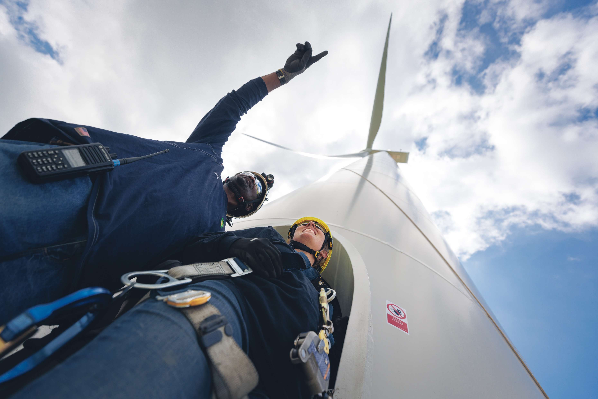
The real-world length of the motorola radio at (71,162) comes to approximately 10 in.
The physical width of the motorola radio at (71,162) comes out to 2 in.
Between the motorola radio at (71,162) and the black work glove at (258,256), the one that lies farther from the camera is the black work glove.
